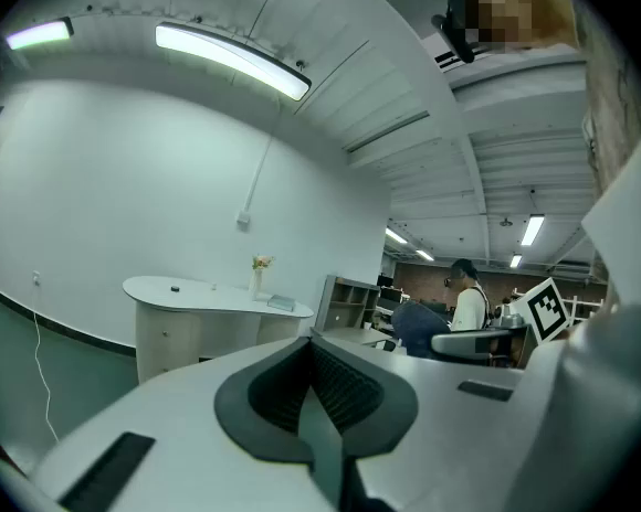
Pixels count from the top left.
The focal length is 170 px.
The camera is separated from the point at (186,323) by 25.8 inches.
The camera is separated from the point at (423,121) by 49.3 inches.
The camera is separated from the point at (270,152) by 53.6 inches.
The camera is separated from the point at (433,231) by 155.0 inches.
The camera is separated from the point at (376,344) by 72.4 inches.
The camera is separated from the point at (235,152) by 46.3 inches.
